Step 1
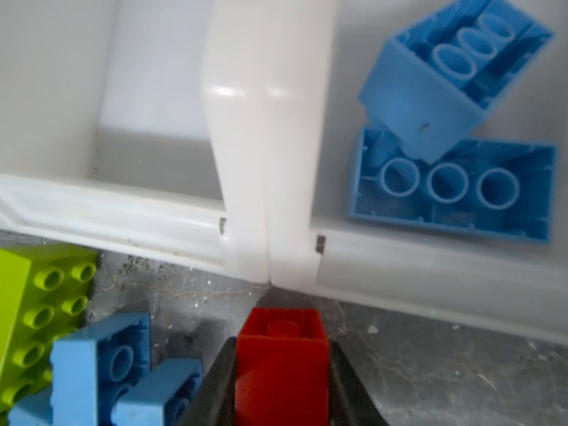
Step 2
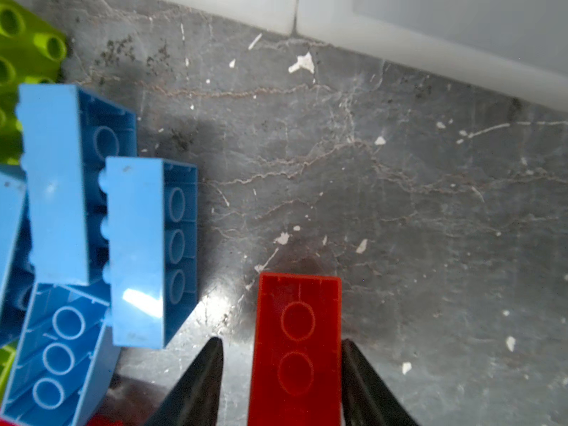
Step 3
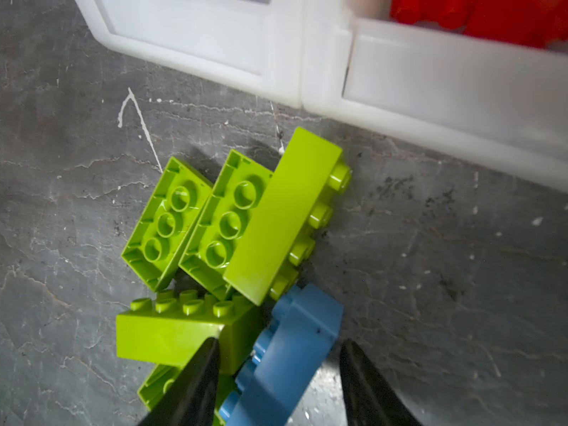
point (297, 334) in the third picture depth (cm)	8.7
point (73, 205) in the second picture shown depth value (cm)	8.1
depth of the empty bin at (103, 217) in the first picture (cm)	8.2
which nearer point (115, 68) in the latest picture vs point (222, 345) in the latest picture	point (222, 345) in the latest picture
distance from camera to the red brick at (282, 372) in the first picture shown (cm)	7.5
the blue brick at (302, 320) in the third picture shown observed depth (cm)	8.6
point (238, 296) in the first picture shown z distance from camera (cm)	11.7
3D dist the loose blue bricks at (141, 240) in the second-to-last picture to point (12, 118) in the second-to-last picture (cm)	7.6
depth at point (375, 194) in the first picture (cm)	9.0
